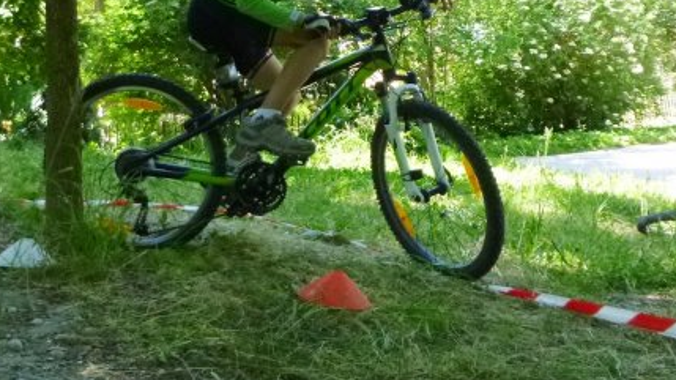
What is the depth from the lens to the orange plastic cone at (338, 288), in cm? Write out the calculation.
Edges: (297, 293), (370, 302)
Real size parallel to the image plane ≈ 28.4 cm
Size in pixels = √((370 - 297)² + (302 - 293)²) = 74 px
Focal length ≈ 940 px
Distance = focal length × real size / size in pixels = 940 × 28.4 / 74 = 360.8 cm
